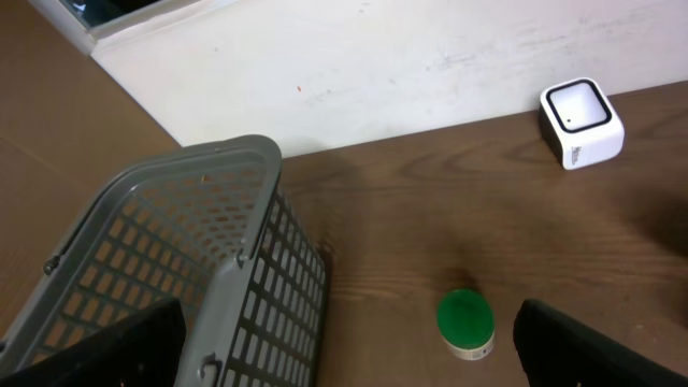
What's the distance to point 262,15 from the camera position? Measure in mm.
568
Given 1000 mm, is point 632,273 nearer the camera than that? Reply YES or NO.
YES
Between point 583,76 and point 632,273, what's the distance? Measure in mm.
343
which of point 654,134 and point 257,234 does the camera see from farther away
point 654,134
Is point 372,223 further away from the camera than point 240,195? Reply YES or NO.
YES
